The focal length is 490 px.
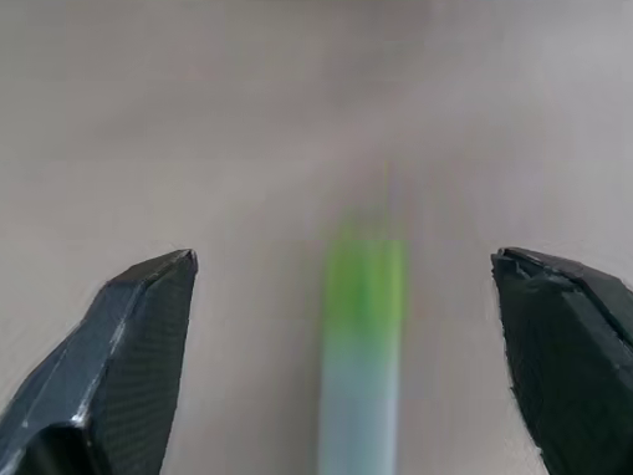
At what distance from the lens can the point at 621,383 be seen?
0.06 metres

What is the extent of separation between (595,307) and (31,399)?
0.249ft

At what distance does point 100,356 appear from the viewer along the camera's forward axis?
0.06 metres

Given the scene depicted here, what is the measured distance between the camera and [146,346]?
71 mm

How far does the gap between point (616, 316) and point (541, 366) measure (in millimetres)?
16

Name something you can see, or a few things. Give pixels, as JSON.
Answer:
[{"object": "marker", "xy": [357, 369]}]

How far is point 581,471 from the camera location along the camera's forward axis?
0.07 meters

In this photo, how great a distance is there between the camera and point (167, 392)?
0.08 m

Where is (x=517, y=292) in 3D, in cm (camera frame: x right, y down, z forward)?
(3.6, 1.0, 9.0)

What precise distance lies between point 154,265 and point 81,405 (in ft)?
0.11

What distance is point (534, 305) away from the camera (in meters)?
0.08

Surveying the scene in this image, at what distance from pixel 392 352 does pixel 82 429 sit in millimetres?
108

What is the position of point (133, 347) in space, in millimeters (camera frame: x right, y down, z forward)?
(-25, 15, 67)

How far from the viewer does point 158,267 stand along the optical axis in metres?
0.08

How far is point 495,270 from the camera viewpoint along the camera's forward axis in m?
0.10
